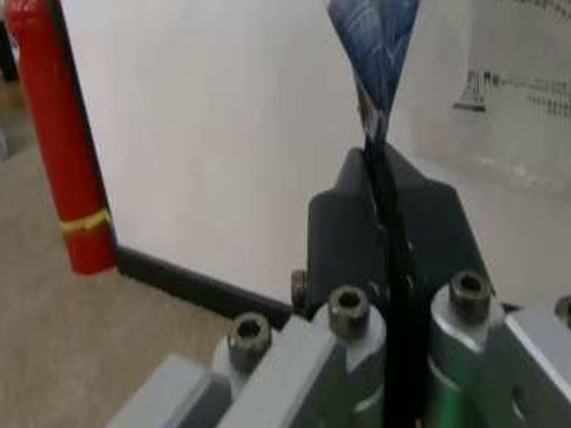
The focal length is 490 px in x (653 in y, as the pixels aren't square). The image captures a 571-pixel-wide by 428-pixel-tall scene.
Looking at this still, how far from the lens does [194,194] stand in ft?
2.598

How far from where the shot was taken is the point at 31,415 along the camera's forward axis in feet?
2.597

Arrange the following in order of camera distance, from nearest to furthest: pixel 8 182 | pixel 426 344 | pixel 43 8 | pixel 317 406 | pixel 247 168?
pixel 317 406 < pixel 426 344 < pixel 247 168 < pixel 43 8 < pixel 8 182

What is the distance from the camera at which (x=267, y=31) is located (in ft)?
1.973

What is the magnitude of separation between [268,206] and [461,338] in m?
0.614

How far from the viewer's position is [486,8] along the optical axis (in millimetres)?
415

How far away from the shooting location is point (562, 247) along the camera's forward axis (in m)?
0.466

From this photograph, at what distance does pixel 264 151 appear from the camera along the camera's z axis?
666 mm

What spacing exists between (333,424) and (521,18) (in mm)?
413

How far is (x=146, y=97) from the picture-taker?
79.3cm

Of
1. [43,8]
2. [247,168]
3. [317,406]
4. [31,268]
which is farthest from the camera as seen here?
[31,268]

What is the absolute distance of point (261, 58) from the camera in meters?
0.619

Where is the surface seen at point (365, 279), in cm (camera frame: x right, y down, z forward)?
(1.6, 1.0, 9.6)

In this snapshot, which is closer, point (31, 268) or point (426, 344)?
point (426, 344)

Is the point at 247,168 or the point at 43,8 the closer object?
the point at 247,168

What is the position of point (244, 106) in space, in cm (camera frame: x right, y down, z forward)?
(-5.4, -10.9, 66.3)

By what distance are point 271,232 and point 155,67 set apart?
265 millimetres

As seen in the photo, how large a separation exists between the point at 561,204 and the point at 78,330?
80.6 cm

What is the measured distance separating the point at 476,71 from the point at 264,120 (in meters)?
0.288

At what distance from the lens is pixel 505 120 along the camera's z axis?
0.457 m

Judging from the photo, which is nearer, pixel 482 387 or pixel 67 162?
pixel 482 387

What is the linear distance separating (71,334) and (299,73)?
23.13 inches

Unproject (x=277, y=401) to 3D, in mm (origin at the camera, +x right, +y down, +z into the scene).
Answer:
(-1, 19, 69)
